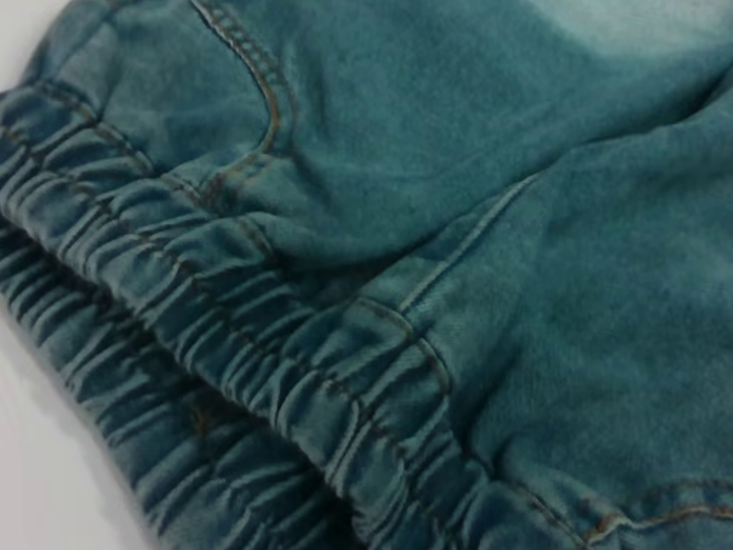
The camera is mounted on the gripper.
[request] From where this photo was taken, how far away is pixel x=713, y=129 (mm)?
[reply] approximately 293 mm
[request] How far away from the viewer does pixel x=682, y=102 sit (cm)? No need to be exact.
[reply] approximately 33 cm
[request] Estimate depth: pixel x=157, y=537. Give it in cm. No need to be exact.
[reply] approximately 19 cm
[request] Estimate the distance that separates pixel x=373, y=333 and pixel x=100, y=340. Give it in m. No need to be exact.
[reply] approximately 0.07 m
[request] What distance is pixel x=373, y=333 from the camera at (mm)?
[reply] approximately 217 mm
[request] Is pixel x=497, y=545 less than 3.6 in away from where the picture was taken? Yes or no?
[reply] no
